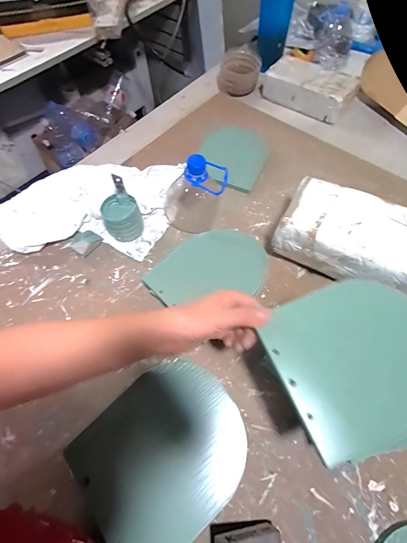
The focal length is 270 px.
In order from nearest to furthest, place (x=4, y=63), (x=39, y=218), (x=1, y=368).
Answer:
(x=1, y=368) < (x=39, y=218) < (x=4, y=63)

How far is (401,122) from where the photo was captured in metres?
0.641

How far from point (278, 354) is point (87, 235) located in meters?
0.399

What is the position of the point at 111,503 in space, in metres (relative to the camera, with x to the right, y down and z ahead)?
(-0.091, 0.231, 0.272)

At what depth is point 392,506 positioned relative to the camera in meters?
0.340

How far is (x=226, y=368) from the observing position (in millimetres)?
416

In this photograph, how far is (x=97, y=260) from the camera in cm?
50.5

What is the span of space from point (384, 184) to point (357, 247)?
283 mm

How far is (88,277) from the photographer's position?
19.27 inches

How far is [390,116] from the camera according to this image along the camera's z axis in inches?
26.60

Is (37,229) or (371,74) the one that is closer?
(37,229)

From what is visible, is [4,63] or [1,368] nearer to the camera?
[1,368]

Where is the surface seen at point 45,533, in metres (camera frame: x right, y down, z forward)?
(-0.123, 0.205, 0.214)

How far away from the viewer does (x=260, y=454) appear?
1.200ft

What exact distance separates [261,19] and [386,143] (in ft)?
1.436

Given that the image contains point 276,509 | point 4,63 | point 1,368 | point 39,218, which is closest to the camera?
point 1,368

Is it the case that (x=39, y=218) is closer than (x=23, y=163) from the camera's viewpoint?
Yes

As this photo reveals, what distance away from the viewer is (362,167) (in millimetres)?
589

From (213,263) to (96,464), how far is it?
1.007ft

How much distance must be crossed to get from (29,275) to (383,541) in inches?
24.81

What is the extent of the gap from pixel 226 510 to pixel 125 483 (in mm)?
147

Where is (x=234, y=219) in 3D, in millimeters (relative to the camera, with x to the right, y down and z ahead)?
(62, -102, 541)

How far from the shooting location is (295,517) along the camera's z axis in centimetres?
33.6
